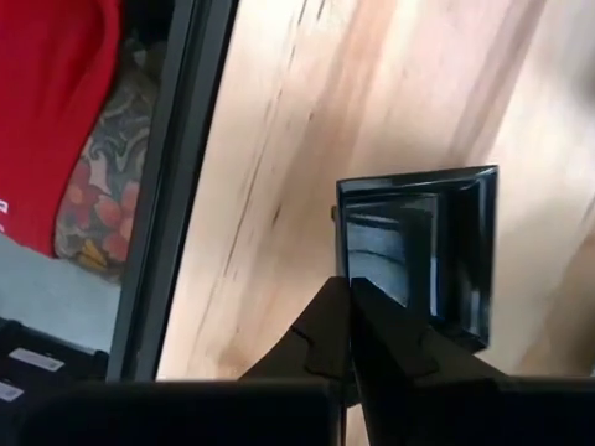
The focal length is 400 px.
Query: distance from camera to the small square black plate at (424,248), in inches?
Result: 5.2 inches
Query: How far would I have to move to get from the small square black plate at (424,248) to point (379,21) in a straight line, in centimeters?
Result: 7.6 centimeters
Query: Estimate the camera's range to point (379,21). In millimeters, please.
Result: 129 millimeters
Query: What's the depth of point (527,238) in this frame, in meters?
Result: 0.133 meters
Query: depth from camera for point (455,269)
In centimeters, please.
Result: 13.3 centimeters
